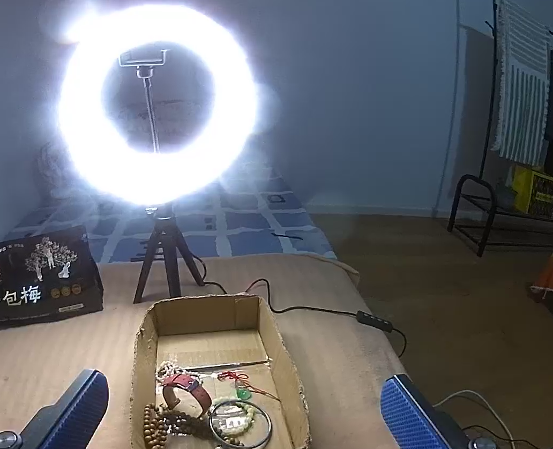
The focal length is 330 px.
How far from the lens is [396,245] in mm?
1650

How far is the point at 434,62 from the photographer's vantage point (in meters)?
1.699

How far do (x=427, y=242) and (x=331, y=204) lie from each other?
605 mm

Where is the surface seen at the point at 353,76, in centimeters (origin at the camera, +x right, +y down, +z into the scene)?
(43.9, -83.3, 168.5)

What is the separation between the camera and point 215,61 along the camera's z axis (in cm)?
38.4

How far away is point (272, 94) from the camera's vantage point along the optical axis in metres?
1.661

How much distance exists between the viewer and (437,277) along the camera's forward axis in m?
1.369

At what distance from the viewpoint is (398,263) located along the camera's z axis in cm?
147.2

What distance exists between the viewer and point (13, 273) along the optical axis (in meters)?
0.431

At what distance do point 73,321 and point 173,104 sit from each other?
37.13 inches

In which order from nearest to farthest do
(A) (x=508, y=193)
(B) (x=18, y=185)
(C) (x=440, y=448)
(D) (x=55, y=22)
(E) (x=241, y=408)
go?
(C) (x=440, y=448) < (E) (x=241, y=408) < (B) (x=18, y=185) < (D) (x=55, y=22) < (A) (x=508, y=193)

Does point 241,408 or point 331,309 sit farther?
point 331,309

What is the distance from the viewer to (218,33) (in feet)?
1.202

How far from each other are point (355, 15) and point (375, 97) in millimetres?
498

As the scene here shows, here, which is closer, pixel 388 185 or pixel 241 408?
pixel 241 408

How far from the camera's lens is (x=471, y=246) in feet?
5.612

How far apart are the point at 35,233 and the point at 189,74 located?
1.053 meters

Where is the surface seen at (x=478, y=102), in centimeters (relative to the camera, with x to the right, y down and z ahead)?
(137.5, -87.7, 182.7)

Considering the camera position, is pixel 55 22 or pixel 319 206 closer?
pixel 55 22

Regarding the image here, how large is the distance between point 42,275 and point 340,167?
167.3cm

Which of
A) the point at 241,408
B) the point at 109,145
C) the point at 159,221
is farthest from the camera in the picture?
the point at 159,221

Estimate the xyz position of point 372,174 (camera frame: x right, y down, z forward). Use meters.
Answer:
(0.581, -0.313, 1.928)

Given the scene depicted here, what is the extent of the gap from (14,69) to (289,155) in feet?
4.656
